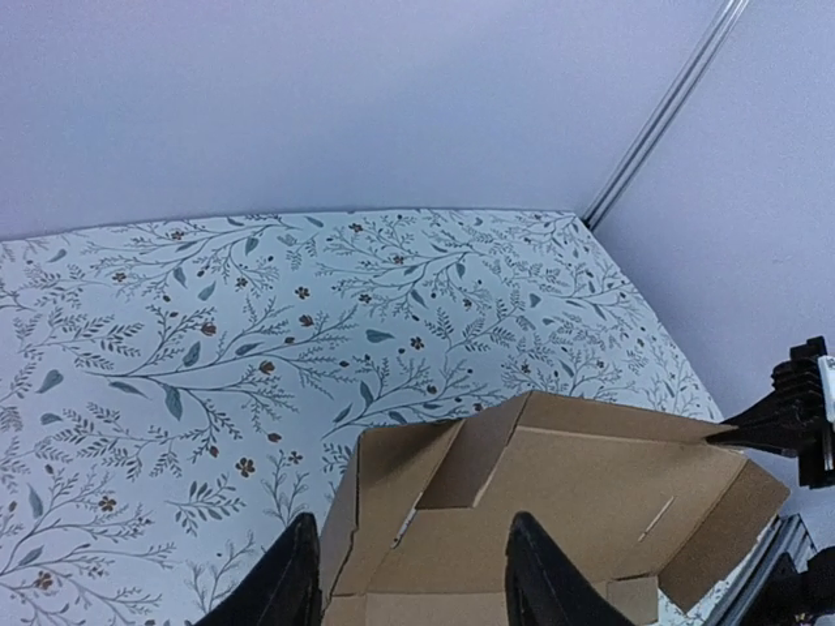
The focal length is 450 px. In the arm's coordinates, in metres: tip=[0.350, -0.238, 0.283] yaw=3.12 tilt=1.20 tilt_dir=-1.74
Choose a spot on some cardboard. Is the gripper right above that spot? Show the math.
Cardboard: at (650, 507)
Where the gripper would land: (291, 599)
Gap right in the picture ≈ 0.273 m
Gap up in the picture ≈ 0.061 m
Picture right, in the arm's axes = (cos(yaw), sin(yaw)) = (cos(3.12), sin(3.12)) = (-1.000, 0.022)
Picture up, in the arm's axes = (-sin(yaw), cos(yaw)) = (-0.022, -1.000)
Move = gap right · picture right + gap up · picture up = 0.273 · (-1.000, 0.022) + 0.061 · (-0.022, -1.000) = (-0.274, -0.055) m
Target = tip + move = (0.350, -0.238) + (-0.274, -0.055) = (0.076, -0.293) m
Length of the move = √((-0.274)² + (-0.055)²) = 0.279 m
Lined up (within 0.02 m)? 0.279 ≥ 0.02, so no
